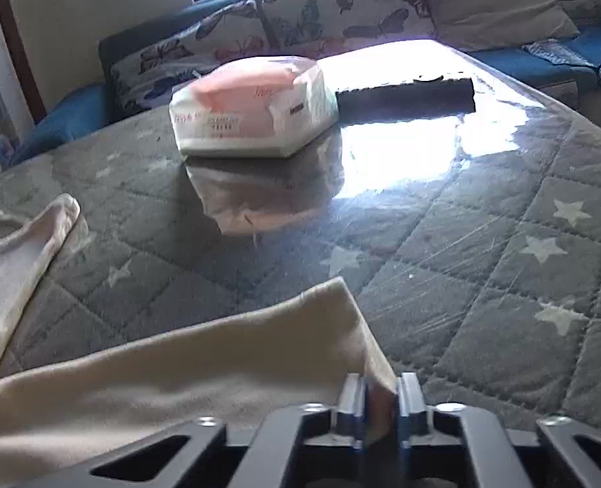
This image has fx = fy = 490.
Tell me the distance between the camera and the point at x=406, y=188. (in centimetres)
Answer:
29.2 centimeters
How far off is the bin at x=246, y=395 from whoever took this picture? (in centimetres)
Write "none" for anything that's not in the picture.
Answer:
none
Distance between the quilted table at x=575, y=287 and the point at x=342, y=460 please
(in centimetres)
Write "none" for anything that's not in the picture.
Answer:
15.3 centimeters
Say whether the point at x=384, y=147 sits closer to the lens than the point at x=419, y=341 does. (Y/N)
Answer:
N
